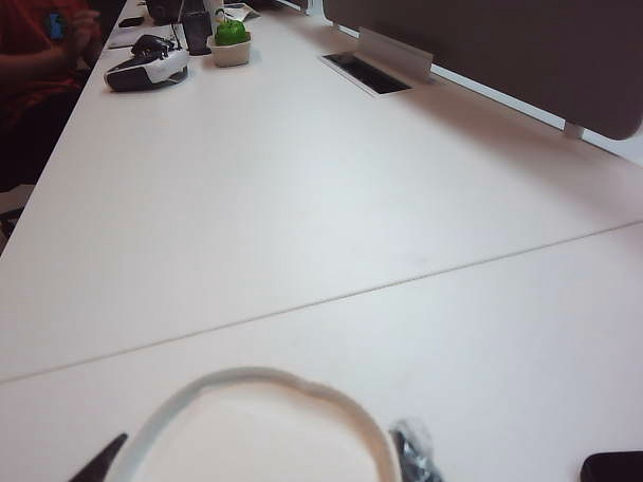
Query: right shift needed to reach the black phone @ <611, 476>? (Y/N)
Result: Y
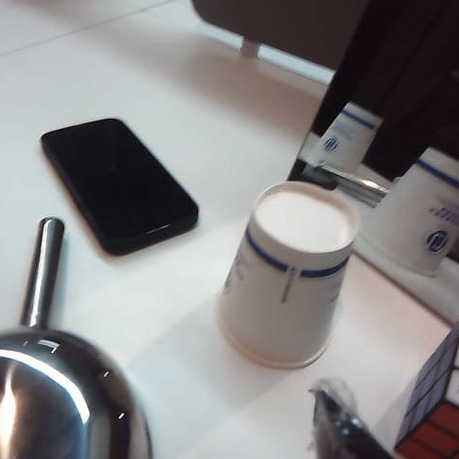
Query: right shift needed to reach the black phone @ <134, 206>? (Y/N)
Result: N
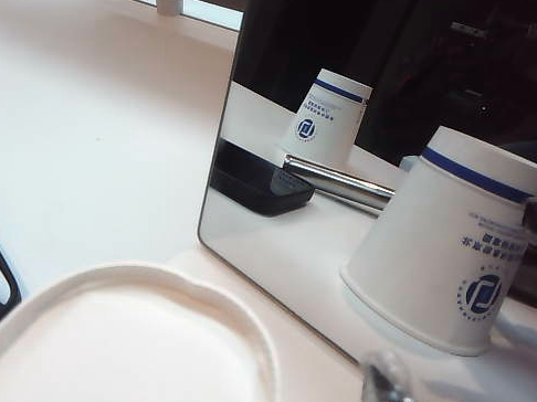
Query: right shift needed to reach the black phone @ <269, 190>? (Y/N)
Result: Y
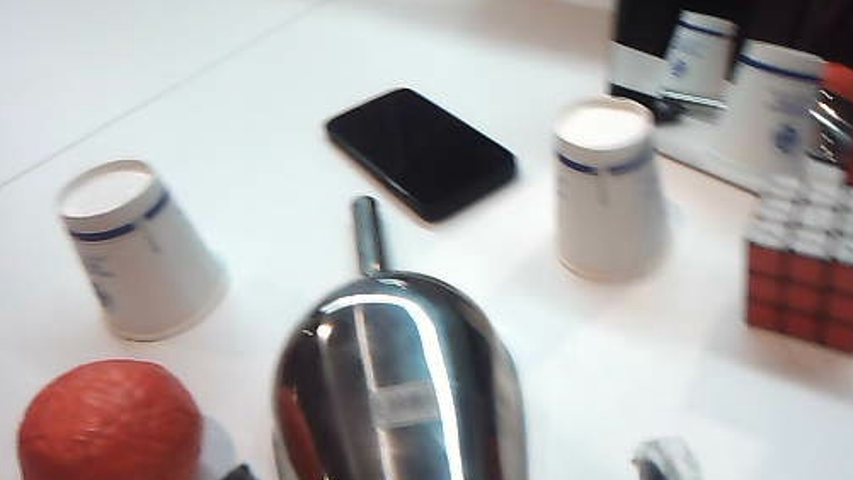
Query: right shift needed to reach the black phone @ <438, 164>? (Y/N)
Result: N
